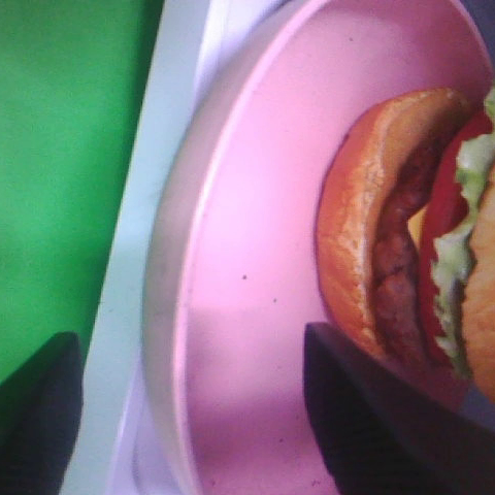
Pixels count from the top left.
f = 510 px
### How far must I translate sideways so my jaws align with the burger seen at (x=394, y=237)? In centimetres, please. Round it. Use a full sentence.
The TCP must translate sideways to align with the burger seen at (x=394, y=237), by 7 cm right.

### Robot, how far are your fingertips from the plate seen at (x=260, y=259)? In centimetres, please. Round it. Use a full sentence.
The separation between the fingertips and the plate seen at (x=260, y=259) measures 7 cm.

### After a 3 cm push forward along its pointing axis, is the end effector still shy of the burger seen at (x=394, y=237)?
yep

